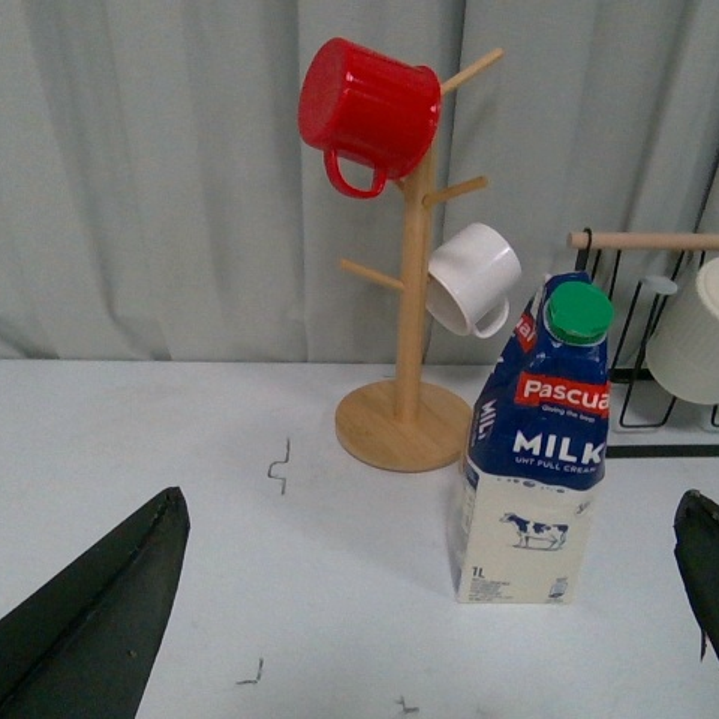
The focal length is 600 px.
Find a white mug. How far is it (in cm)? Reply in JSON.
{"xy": [474, 279], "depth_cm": 46.8}
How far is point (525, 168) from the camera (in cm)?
49.7
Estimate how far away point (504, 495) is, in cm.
32.9
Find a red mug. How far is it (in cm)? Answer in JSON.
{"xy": [369, 110], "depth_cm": 35.5}
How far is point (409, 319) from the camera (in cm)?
47.6
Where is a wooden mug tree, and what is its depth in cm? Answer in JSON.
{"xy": [408, 421], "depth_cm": 52.9}
